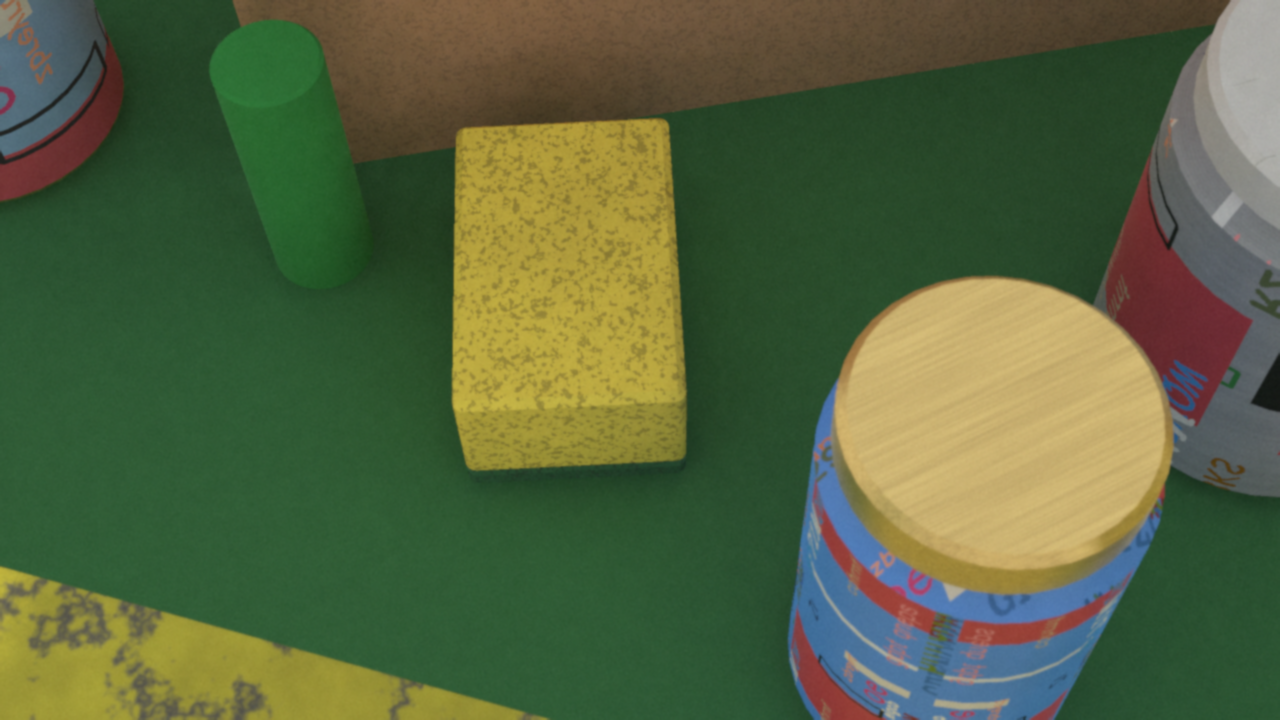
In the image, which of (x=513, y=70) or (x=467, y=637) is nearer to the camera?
(x=467, y=637)

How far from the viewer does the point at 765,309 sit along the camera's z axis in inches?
18.57

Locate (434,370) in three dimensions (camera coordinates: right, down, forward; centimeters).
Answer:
(-5.5, 0.3, 46.4)

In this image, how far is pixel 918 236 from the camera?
0.483 metres

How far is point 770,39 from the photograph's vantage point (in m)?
0.488

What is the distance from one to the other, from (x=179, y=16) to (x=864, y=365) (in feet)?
0.979

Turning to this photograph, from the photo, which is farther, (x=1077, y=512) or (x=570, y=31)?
(x=570, y=31)

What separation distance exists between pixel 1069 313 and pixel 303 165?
0.655ft

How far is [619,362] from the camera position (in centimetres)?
41.7

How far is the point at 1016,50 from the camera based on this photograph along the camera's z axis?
20.22 inches

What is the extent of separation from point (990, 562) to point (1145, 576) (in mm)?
144

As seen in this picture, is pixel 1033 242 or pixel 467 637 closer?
pixel 467 637

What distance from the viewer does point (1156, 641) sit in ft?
1.378

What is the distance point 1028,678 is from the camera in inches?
13.50

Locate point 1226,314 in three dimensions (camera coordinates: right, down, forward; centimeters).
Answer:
(13.0, -1.0, 38.2)

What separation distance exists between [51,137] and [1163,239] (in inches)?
11.74

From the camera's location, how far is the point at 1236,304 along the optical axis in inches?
14.87
